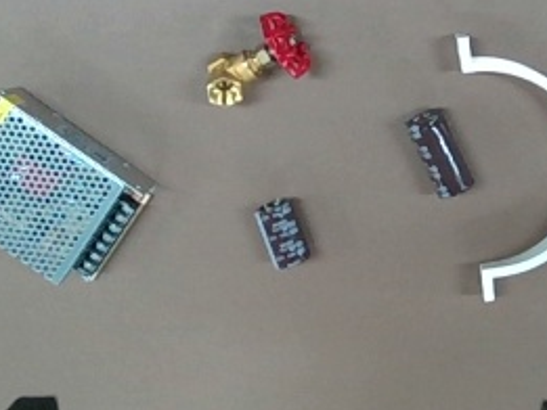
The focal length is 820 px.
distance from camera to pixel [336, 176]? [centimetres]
Pixel [336, 176] sits 61.8 centimeters from the camera.

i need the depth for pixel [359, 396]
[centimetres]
Pixel [359, 396] lies at roughly 66.3 centimeters from the camera.

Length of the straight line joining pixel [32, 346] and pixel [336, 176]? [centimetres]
The distance of pixel [32, 346] from pixel [336, 176] is about 28.7 centimeters.

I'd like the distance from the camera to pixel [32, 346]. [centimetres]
Along the camera's viewing axis, pixel [32, 346] is 69.1 centimeters out.

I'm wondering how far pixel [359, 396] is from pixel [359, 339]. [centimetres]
The Euclidean distance from pixel [359, 339] to pixel [359, 396] measures 4.9 centimeters.

